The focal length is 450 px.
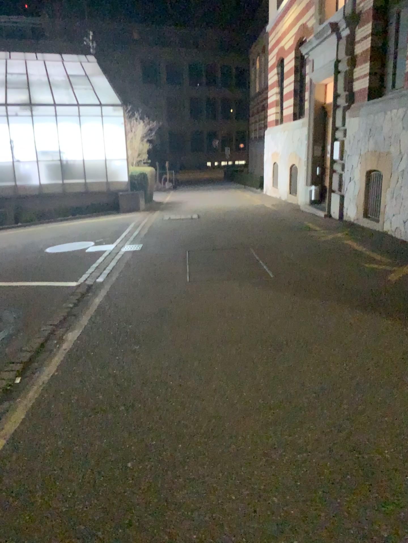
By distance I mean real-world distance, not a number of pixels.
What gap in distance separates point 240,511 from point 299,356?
5.53 ft

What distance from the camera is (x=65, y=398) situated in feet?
10.0

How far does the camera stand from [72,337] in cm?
420

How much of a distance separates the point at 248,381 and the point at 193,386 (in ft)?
1.27

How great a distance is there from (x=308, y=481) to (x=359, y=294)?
304 centimetres

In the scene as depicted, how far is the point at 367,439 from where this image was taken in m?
2.44

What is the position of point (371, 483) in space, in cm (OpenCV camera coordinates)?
(79, 102, 212)

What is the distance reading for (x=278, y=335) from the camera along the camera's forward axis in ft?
13.0

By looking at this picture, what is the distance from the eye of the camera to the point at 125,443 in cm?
253

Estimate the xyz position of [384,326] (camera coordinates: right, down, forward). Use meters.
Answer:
(1.60, 0.54, 3.98)

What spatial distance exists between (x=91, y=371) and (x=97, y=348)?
17.8 inches

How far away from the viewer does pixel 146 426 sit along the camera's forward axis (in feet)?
8.81

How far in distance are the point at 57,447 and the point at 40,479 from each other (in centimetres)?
26

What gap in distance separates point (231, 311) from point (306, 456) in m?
2.33

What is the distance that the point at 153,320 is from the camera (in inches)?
176

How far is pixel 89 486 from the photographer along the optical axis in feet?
7.22

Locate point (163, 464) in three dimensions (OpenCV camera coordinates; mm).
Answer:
(-203, 1026, 2330)

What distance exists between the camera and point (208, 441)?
2.50m
